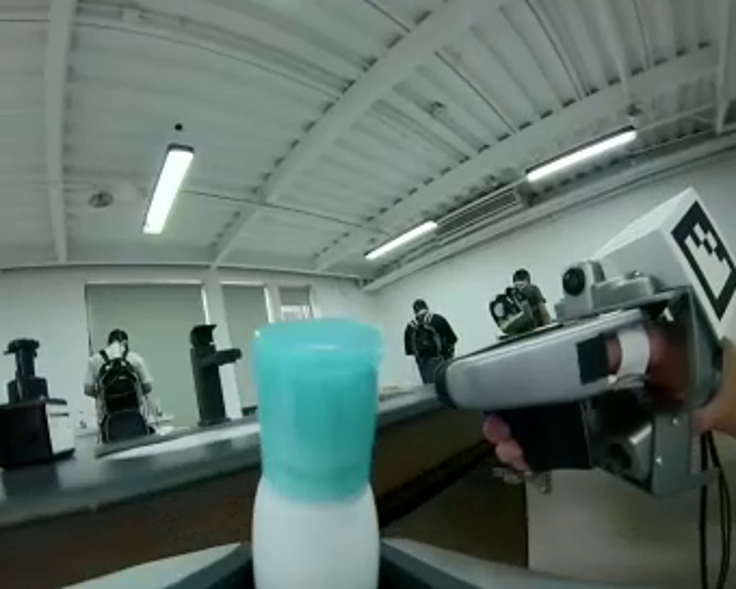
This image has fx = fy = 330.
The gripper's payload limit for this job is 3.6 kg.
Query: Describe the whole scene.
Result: A white container with a translucent teal top stands close to the camera, and on the right a hand holds a grey gripper-like device carrying a black-and-white square marker. Behind them, people wearing backpacks stand in a white room with dark-edged counters and black equipment. Long light fixtures hang from a white ceiling with beams.
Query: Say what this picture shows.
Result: It shows a teal-topped white container up close in a bright room, with a hand-held device on the right and several people in the background.
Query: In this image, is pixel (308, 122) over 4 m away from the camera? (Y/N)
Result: N
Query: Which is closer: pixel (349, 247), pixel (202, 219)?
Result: Pixel (202, 219)
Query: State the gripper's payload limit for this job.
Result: 3.6 kg
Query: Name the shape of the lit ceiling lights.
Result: Long, narrow rectangles
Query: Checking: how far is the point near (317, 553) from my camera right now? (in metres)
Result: 0.05 m
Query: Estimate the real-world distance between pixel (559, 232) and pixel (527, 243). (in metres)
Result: 0.47 m
